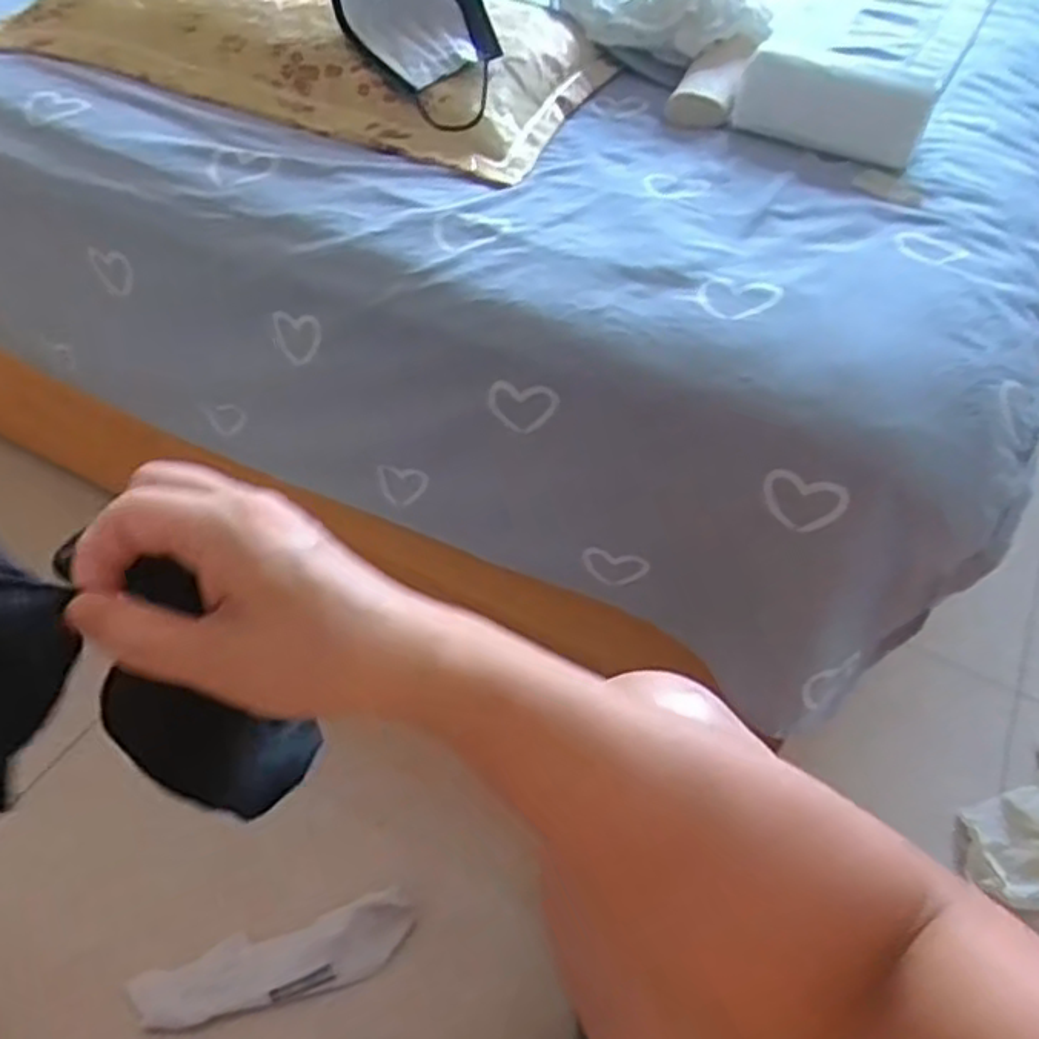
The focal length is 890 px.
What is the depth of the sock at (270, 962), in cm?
70.8
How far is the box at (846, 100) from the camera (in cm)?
70.9
